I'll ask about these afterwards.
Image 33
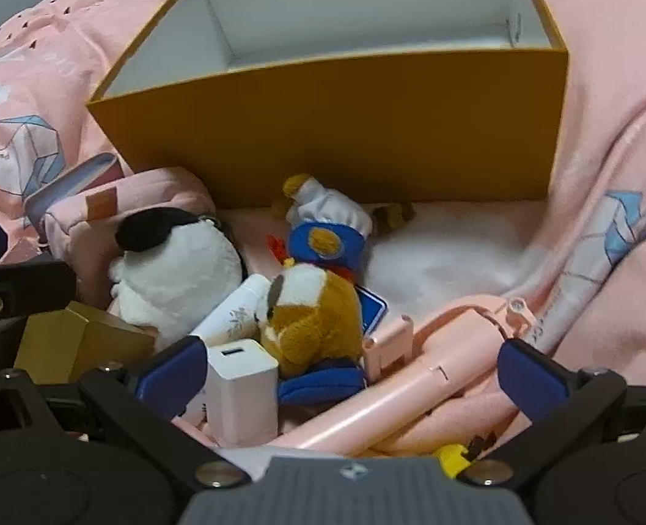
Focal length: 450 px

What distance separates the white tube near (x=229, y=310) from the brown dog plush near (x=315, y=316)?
~2.5 in.

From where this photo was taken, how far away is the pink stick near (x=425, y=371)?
~9.2 in.

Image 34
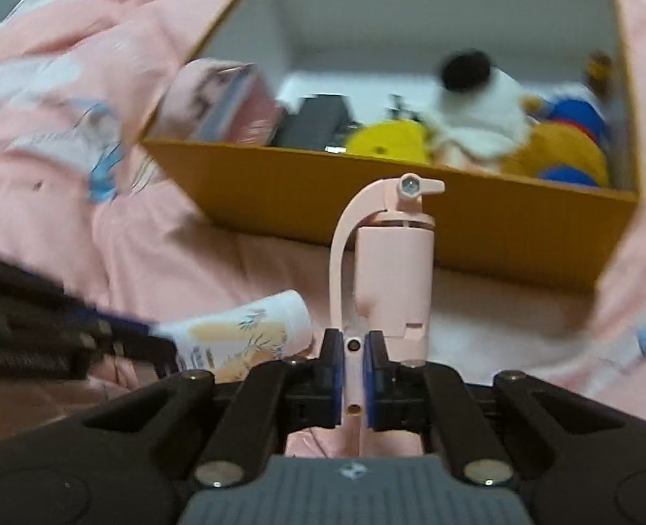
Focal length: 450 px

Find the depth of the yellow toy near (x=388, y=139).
~10.3 in.

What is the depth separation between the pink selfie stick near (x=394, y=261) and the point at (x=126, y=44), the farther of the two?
~10.5 in.

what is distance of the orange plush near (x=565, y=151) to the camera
~8.5 in.

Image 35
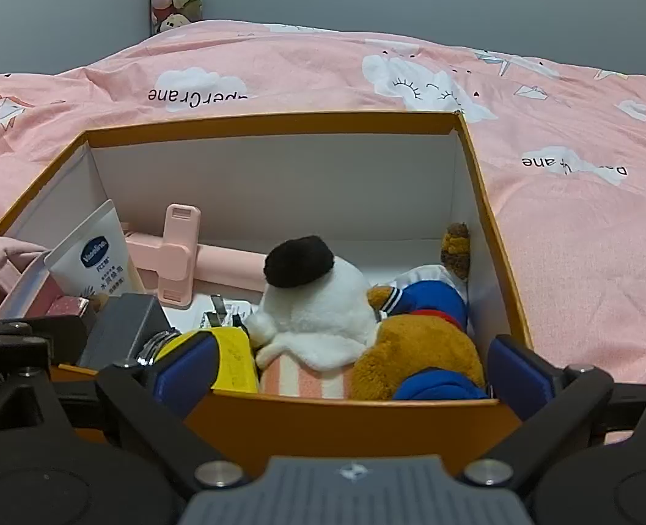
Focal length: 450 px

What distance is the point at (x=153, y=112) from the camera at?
~22.7 in.

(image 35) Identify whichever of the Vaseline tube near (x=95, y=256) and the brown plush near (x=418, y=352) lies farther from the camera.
The Vaseline tube.

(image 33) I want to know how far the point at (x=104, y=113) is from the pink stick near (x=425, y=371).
~10.2 in.

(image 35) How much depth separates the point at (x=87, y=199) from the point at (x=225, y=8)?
~66.6 in.

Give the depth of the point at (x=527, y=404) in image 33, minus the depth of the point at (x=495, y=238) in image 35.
-3.5 in.

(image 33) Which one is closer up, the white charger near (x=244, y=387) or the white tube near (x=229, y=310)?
The white charger.

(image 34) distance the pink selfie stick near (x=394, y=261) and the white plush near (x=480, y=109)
~5.5 in.

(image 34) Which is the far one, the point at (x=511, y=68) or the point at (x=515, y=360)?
The point at (x=511, y=68).

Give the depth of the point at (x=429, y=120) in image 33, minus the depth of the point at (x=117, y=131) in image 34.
-5.8 in.

